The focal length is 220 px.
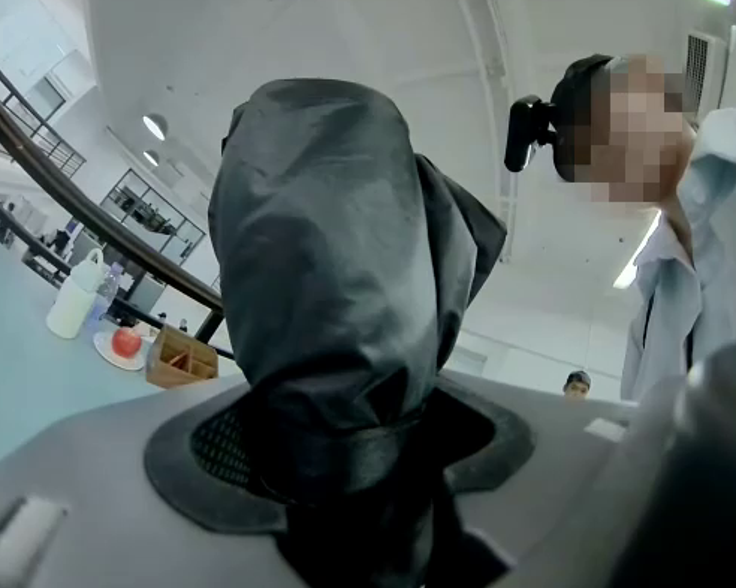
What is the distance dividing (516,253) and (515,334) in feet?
4.121

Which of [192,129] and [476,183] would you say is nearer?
[476,183]

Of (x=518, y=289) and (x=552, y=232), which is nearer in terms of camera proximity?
(x=552, y=232)

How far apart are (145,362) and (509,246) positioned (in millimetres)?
4015

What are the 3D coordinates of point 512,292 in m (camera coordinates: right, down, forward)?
(2.331, 0.029, 3.400)

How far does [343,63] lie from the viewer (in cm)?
179.9

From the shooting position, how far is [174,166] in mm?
3917

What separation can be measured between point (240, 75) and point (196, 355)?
158.73 inches

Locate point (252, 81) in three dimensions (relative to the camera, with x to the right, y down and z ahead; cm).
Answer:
(-170.2, -316.8, 222.8)

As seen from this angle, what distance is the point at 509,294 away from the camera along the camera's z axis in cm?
341.1

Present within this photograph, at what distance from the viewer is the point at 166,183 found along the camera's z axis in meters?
4.066

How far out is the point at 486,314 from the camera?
342.5cm

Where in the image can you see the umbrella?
[322,288]

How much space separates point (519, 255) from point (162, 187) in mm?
8100

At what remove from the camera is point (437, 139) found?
2.370 metres

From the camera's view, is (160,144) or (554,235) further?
(160,144)

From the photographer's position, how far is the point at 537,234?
9.201 ft

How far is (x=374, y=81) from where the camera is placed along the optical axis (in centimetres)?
192.3
